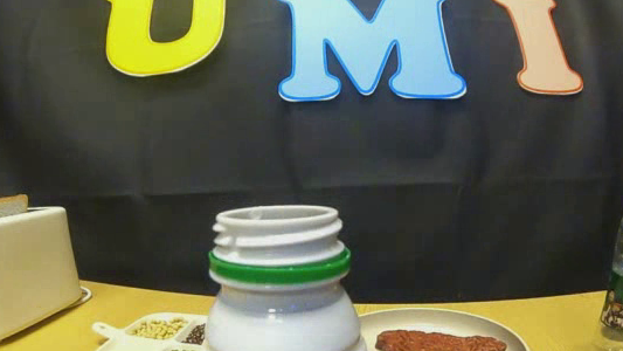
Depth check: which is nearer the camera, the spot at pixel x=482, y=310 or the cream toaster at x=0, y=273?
the cream toaster at x=0, y=273
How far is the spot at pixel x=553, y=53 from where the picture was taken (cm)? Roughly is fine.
about 67 cm
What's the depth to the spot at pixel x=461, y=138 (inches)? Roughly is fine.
about 27 in
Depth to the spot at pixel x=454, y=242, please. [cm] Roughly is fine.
about 67 cm
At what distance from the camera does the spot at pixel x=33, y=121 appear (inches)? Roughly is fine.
about 30 in
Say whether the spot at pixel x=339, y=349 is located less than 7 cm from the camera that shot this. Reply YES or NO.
NO
